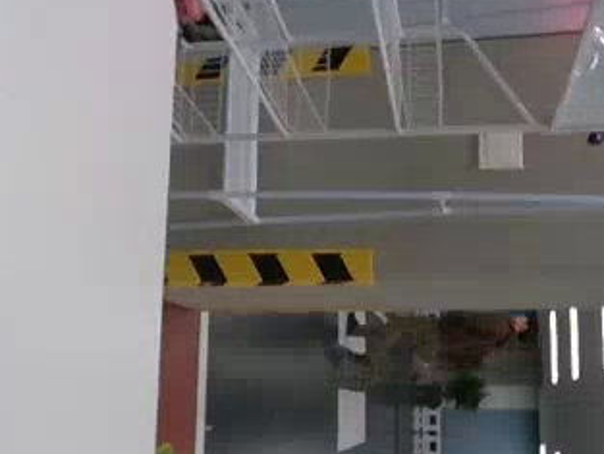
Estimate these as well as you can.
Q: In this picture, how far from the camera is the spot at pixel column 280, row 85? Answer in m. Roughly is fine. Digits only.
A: 2.34
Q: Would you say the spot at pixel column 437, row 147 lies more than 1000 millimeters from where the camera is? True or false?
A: true
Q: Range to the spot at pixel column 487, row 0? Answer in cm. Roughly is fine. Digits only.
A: 215
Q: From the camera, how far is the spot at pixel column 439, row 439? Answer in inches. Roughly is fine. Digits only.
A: 465
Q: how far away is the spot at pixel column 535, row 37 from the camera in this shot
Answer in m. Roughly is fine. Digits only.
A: 2.24
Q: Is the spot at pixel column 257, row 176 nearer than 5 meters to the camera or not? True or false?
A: true
